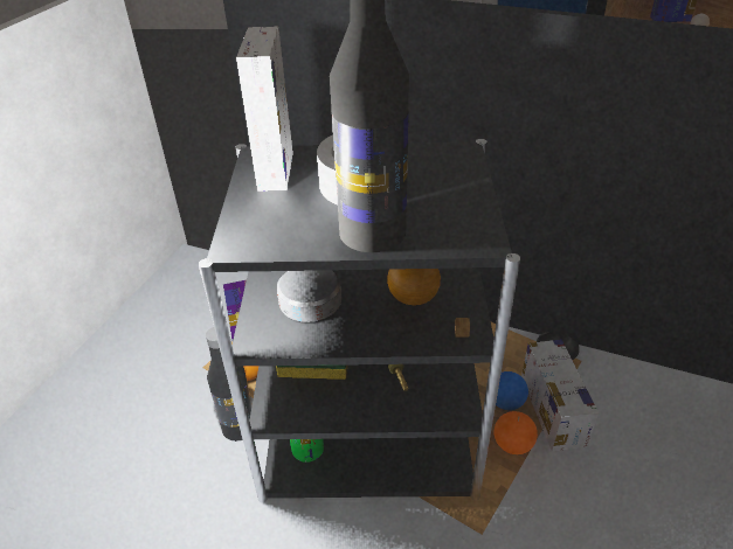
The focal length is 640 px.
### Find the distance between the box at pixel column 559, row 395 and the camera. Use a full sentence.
Looking through the camera, the box at pixel column 559, row 395 is about 1028 mm away.

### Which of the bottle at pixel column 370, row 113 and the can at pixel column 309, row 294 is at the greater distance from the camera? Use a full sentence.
Measured from the camera, the farther of the bottle at pixel column 370, row 113 and the can at pixel column 309, row 294 is the can.

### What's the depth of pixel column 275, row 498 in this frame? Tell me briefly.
Pixel column 275, row 498 sits 1004 mm from the camera.

